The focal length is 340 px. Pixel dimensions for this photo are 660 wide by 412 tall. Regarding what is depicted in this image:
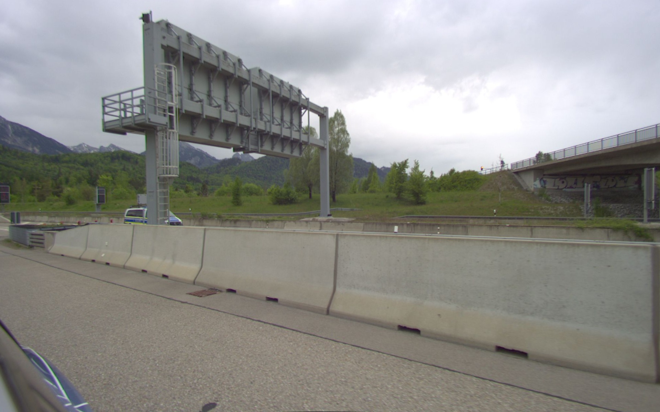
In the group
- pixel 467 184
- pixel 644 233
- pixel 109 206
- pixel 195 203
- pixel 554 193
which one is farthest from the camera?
pixel 109 206

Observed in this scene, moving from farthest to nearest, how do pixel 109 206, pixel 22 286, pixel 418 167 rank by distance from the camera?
pixel 109 206, pixel 418 167, pixel 22 286

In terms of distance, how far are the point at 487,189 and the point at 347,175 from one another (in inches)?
982

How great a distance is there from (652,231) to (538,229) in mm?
4951

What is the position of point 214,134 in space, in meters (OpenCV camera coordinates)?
(-5.71, -3.53, 17.75)

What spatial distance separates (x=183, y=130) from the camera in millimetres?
16067

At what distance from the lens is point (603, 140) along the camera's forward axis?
1492 inches

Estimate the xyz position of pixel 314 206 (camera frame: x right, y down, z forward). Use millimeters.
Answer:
(-1719, 236, 56569)

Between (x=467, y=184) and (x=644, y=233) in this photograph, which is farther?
(x=467, y=184)

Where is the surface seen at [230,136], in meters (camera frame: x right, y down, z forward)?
(-5.08, -3.58, 18.47)

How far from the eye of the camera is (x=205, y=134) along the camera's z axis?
17178mm

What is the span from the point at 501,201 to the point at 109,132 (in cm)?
4552

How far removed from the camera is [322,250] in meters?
5.24

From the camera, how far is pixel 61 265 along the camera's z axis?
1017 cm

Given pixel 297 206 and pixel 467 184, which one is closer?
pixel 297 206

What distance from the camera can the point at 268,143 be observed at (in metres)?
21.8

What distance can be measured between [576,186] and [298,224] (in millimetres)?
48299

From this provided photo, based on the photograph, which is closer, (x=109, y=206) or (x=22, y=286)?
(x=22, y=286)

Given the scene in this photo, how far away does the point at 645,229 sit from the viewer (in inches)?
692

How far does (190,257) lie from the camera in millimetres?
7457

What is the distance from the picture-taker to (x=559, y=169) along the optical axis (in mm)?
50259

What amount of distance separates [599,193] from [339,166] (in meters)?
38.8

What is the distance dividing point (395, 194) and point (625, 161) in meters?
28.6
